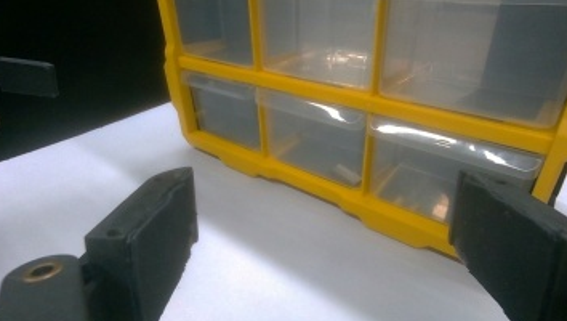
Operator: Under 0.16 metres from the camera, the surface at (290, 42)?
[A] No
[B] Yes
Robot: [A]
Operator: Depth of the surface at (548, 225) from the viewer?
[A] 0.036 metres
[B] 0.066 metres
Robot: [B]
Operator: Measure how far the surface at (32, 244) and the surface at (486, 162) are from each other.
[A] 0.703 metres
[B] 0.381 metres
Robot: [B]
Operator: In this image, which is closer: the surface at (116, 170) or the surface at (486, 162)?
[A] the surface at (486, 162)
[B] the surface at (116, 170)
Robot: [A]
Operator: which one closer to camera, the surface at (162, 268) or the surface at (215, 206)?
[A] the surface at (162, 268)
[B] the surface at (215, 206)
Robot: [A]
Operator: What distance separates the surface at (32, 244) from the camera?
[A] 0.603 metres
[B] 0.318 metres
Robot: [B]
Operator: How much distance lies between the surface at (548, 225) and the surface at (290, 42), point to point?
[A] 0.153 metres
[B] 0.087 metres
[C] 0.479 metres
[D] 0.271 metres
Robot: [D]
